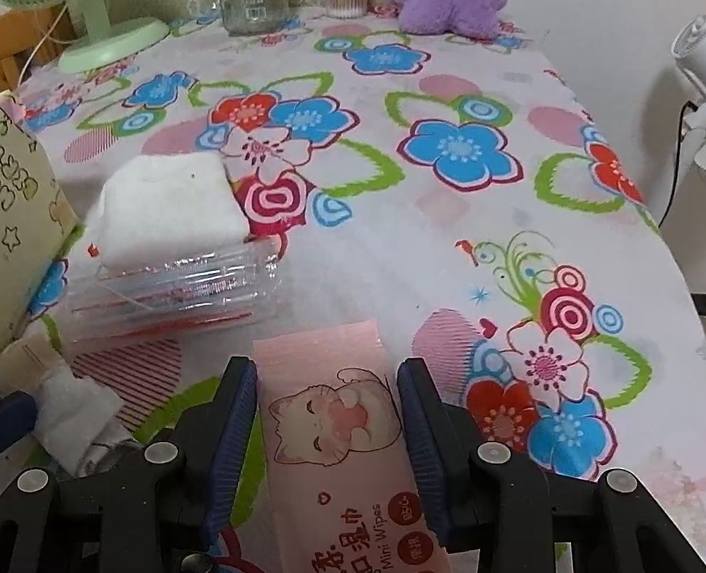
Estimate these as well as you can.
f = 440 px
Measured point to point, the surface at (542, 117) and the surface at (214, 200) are 254 mm apart.
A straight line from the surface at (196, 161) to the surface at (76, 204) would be 97 mm long.
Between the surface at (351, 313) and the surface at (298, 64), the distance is 294 mm.
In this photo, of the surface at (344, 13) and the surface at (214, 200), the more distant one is the surface at (344, 13).
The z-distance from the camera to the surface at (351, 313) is 186 mm.
